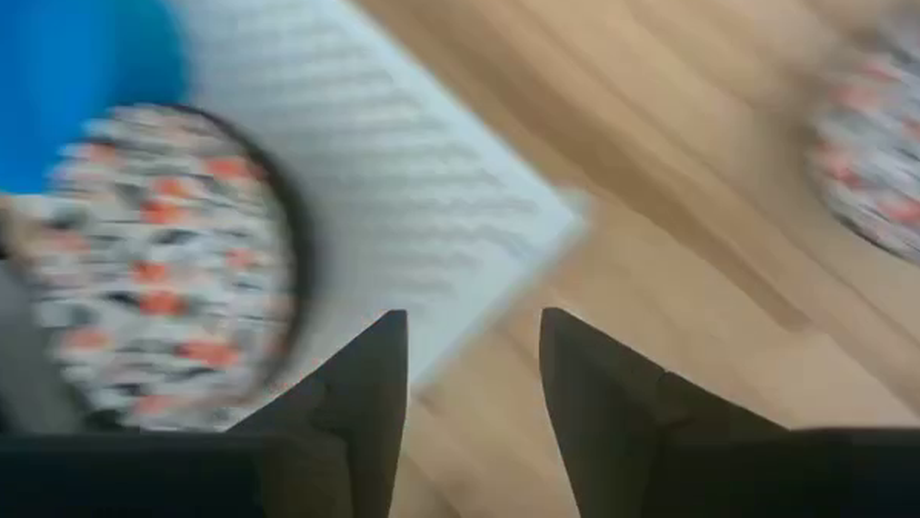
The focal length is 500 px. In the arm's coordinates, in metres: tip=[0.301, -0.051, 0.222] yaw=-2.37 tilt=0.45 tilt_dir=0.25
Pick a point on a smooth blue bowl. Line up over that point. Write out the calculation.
Smooth blue bowl: at (60, 31)
Spot straight below the gripper: (552, 260)
Offset right in the picture ≈ -0.242 m
Offset up in the picture ≈ 0.106 m
Picture right, in the arm's axes = (cos(yaw), sin(yaw)) = (cos(-2.37), sin(-2.37)) = (-0.717, -0.697)
Picture up, in the arm's axes = (-sin(yaw), cos(yaw)) = (0.697, -0.717)
Move = offset right × picture right + offset up × picture up = -0.242 × (-0.717, -0.697) + 0.106 × (0.697, -0.717) = (0.247, 0.093) m
New position = tip + move = (0.301, -0.051) + (0.247, 0.093) = (0.548, 0.042) m
Distance to move = √(0.247² + 0.093²) = 0.264 m
Lined up before moving (within 0.02 m)? 0.264 ≥ 0.02, so no
